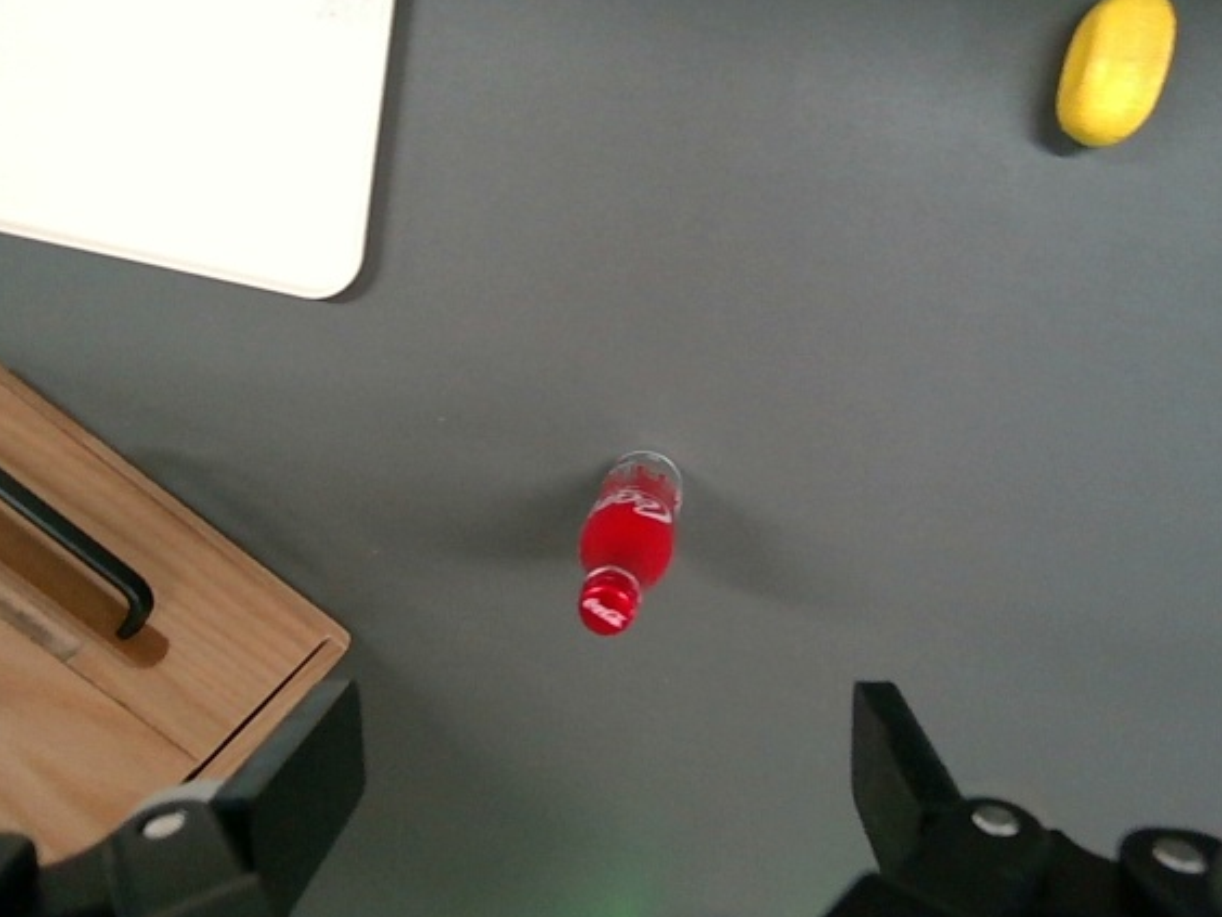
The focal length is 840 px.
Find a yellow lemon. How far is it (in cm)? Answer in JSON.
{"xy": [1116, 61], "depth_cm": 45.7}
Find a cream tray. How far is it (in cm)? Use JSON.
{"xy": [161, 66], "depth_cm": 53.6}
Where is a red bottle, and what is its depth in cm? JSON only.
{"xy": [627, 540], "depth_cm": 44.6}
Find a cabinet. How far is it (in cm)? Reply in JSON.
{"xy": [228, 640], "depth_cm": 53.4}
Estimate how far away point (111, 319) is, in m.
0.579
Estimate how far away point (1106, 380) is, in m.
0.543
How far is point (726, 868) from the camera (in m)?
0.649
